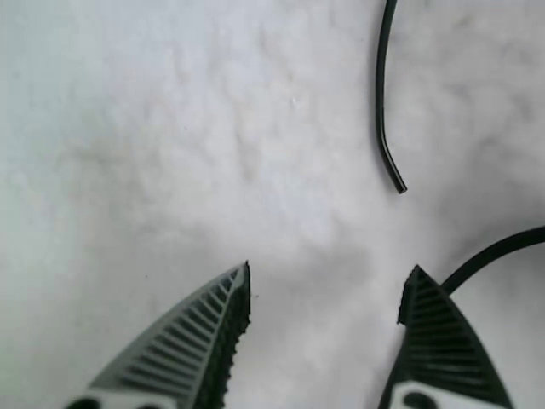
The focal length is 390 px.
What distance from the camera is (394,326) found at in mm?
130

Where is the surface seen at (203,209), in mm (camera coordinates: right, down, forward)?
(-23, 3, 144)

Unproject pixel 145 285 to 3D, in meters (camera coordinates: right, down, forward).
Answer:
(-0.045, 0.033, 0.148)

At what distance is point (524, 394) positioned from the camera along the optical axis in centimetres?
12.3

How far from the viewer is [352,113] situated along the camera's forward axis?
5.21 inches

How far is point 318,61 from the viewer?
0.135 m

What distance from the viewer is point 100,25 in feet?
0.502

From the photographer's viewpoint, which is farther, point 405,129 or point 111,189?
point 111,189

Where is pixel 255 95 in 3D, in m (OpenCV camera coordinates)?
(-0.003, -0.038, 0.139)

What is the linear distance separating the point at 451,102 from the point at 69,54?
0.474 feet

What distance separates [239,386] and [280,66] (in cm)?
11.6

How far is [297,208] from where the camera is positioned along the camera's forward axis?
13.6 cm

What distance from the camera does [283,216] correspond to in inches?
5.40

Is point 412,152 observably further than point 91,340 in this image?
No

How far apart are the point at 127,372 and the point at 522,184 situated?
12.5cm

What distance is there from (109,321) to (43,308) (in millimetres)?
31

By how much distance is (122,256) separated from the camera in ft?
0.493

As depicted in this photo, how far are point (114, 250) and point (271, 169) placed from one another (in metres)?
0.069

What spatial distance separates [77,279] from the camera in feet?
0.507

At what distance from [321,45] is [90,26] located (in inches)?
3.62
